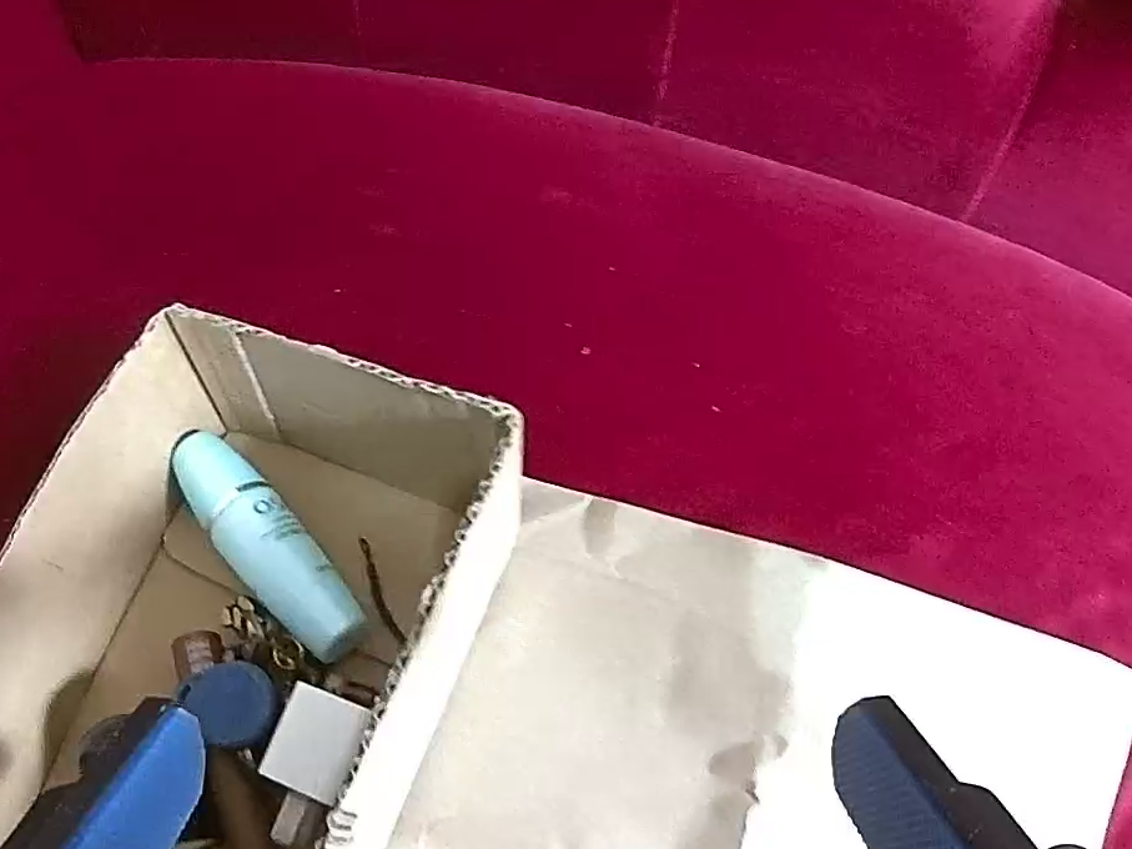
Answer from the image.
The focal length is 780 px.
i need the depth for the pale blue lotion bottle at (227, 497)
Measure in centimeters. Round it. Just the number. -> 23
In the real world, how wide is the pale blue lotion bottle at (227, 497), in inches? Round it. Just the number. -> 1
